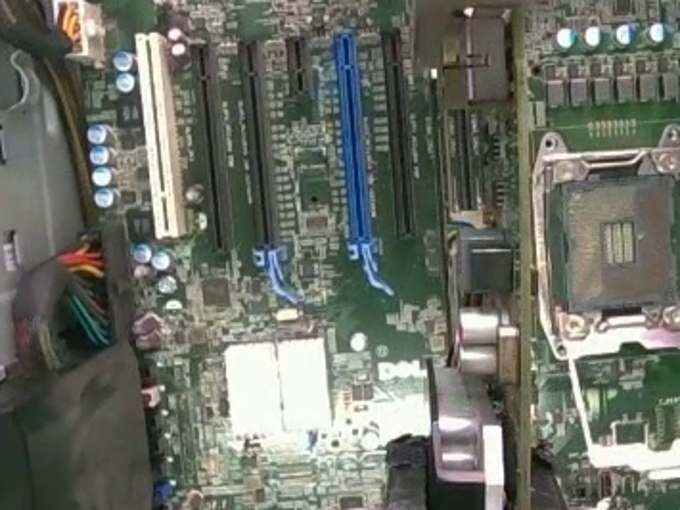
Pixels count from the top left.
What's the depth of pixel (10,22) in this frame? (in centimeters)
27.1
From the camera, how far is the empty CPU socket seen at (613,236)? (in centimeters)
32.5
camera to pixel (267,56) distance pls
(in centimeters)
32.8
Length of the straight line joining the empty CPU socket seen at (613,236) and pixel (554,22)? (in centimeters)
9.8
